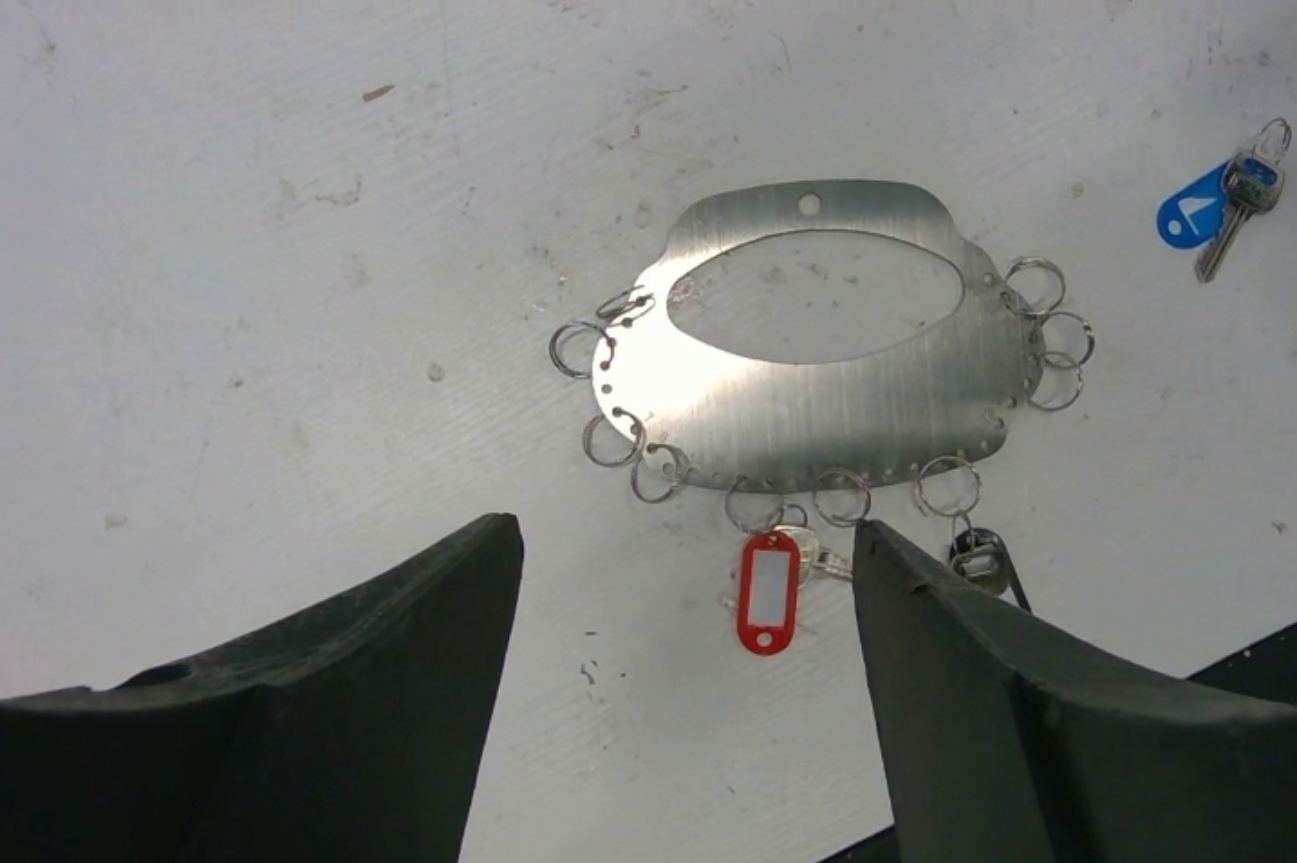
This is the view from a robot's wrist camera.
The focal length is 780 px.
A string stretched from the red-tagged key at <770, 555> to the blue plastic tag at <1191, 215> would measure 8.4 inches.
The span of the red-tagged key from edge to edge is 0.9 inches.
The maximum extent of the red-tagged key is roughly 1.9 inches.
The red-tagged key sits 11.9 inches from the camera.
